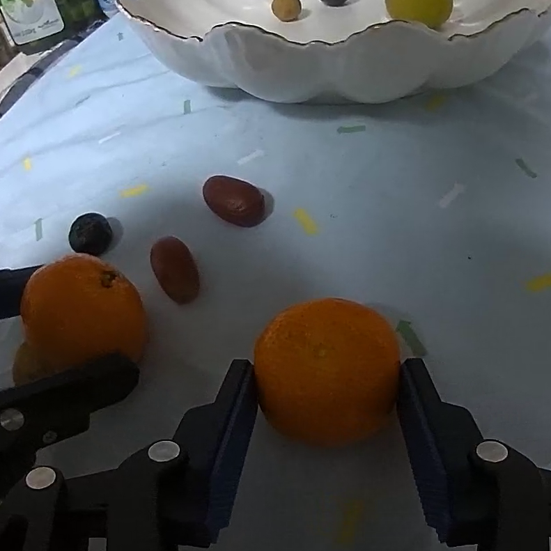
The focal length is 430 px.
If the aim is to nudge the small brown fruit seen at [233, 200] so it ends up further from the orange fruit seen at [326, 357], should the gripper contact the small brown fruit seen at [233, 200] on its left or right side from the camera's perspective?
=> right
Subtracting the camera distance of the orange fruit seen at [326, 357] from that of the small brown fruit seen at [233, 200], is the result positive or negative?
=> positive
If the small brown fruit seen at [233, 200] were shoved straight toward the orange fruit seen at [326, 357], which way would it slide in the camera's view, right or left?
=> right
